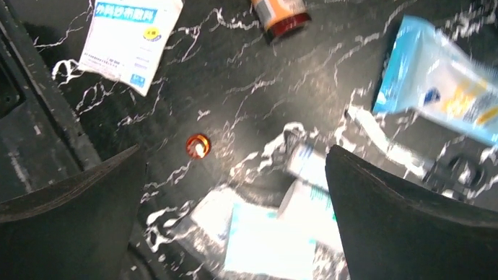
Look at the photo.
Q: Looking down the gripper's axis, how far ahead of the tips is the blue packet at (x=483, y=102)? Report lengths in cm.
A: 9.7 cm.
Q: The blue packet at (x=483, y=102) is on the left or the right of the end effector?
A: Right.
